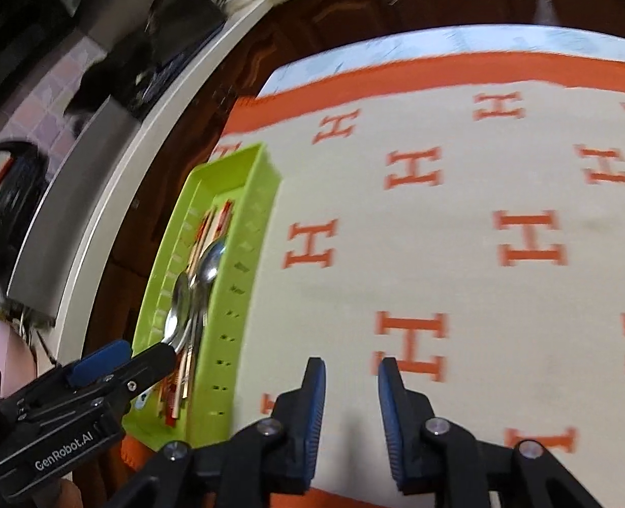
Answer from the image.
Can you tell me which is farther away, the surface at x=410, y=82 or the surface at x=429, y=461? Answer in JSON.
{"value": "surface at x=410, y=82"}
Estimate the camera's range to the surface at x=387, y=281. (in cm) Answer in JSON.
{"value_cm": 21.4}
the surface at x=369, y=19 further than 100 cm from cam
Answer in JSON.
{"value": false}
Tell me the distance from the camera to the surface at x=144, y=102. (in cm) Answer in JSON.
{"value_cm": 52.6}
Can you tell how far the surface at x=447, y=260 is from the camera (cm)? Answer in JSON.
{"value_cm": 19.9}
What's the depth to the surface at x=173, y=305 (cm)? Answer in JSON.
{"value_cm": 29.2}
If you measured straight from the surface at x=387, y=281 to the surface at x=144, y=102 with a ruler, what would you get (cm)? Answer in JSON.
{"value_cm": 61.6}
